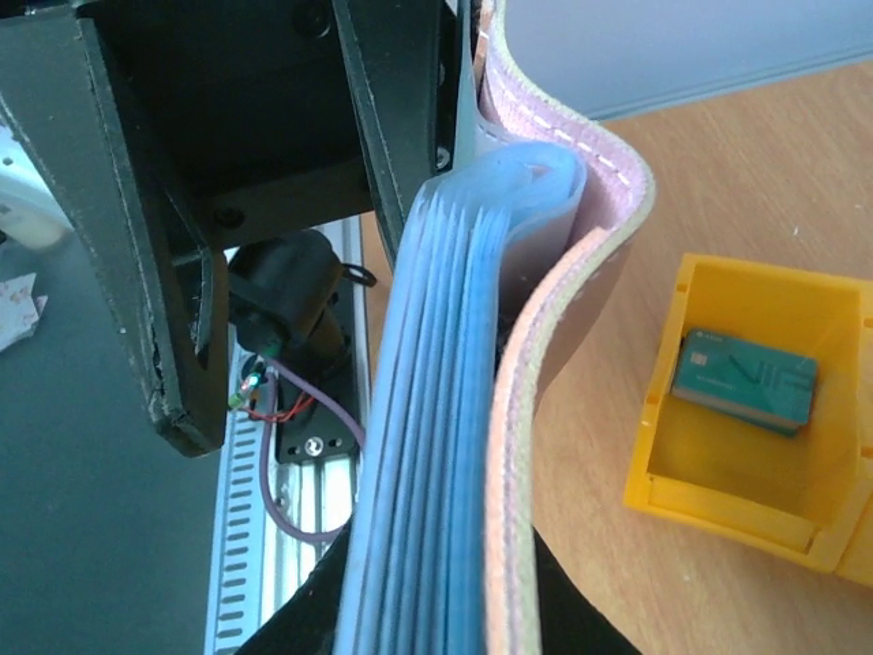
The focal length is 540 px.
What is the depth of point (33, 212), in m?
0.608
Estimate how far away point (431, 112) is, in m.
0.092
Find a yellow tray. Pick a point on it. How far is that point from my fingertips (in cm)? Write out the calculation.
Where the fingertips would meet: at (436, 513), depth ≈ 9.5 cm
Yellow tray: at (793, 497), depth ≈ 35.4 cm
Forward = object depth - fingertip depth = 35.4 - 9.5 = 25.9 cm
Right of the fingertips ≈ 24.0 cm
Down from the fingertips ≈ 8.2 cm
Distance = sqrt(forward^2 + right^2 + down^2) = sqrt(25.9^2 + 24.0^2 + 8.2^2) = 36.2 cm
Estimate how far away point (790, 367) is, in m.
0.382
